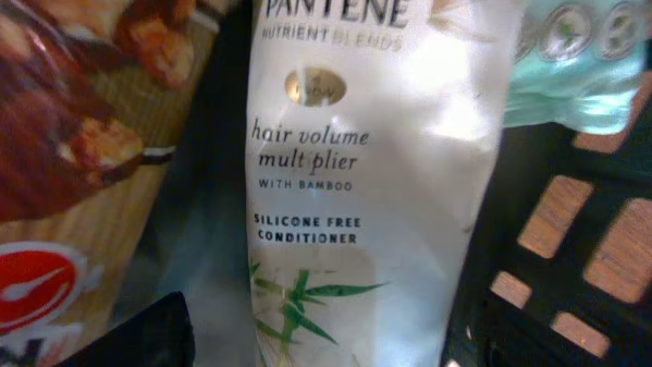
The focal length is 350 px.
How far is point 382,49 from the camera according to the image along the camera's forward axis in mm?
70

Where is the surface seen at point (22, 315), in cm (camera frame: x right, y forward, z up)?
(-5.5, 6.5, -2.4)

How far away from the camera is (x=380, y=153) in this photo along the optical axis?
0.246ft

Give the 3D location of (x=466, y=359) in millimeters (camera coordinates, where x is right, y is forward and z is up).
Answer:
(48, 119, -60)

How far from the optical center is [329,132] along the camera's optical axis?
0.238 ft

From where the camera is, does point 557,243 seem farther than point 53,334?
Yes

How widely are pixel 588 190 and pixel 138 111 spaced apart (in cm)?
12.0

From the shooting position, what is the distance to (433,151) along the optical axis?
7.7 centimetres

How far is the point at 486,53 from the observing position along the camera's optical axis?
0.07m

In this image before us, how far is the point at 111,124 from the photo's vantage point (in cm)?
6.2

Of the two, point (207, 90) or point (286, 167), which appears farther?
point (207, 90)

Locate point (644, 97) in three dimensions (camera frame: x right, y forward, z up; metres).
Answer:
(0.092, 0.099, 0.025)

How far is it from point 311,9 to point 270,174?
0.03 m

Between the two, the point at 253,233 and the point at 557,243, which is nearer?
the point at 253,233

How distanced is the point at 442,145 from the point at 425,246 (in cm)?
2.4

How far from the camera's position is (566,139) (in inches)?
4.43

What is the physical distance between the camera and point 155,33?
61 mm

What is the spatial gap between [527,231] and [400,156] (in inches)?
2.69

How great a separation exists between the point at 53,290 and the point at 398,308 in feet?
0.24

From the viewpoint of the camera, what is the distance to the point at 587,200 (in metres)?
0.10

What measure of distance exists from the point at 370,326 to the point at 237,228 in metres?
0.05
